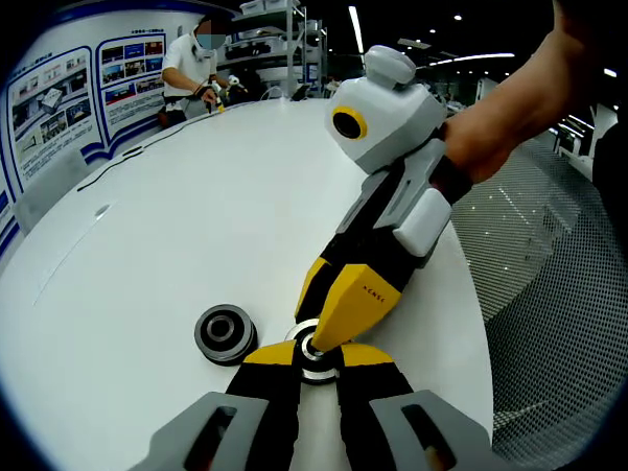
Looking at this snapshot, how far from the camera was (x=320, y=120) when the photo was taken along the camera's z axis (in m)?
0.681

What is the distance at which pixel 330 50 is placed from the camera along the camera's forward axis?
159.01 inches

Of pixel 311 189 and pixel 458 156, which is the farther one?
pixel 311 189

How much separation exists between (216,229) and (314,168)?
7.62 inches

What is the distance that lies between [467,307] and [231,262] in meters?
0.220

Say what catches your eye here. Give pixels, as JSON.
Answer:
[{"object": "grated floor", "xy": [559, 298]}, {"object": "dark rubber ring", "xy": [310, 351]}, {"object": "person", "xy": [195, 62]}]

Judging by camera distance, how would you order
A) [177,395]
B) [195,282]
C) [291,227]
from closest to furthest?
[177,395] < [195,282] < [291,227]

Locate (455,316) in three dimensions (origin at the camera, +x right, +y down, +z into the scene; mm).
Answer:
(117, 67, 148)

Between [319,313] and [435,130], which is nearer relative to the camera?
[435,130]

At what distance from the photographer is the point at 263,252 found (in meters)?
0.208

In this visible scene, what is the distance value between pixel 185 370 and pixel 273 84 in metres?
2.990

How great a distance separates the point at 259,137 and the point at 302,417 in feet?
1.909

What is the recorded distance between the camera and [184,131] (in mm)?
769

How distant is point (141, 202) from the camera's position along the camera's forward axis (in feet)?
0.984

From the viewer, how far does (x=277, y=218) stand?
0.817 ft

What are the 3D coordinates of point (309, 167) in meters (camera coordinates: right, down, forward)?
(-0.007, -0.114, 0.360)

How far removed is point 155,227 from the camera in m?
0.242

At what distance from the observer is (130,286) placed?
167mm
